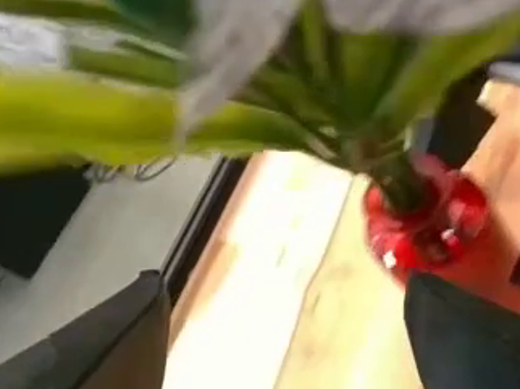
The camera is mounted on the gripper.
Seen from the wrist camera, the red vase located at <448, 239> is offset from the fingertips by 6.5 cm to the right.
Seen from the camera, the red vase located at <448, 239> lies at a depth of 19.1 cm.
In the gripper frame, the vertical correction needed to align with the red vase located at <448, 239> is 2.3 cm down.
